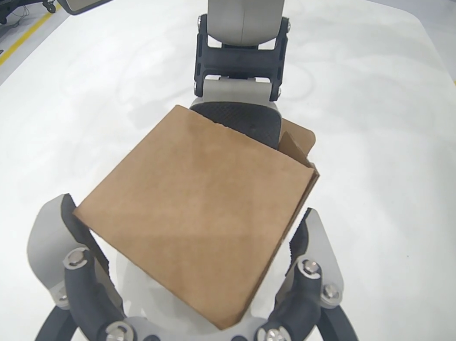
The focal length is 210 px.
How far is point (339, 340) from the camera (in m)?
0.068
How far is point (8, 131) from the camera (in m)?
0.221
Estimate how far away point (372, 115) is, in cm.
21.8
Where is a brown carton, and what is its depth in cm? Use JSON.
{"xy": [193, 211], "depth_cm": 9.4}
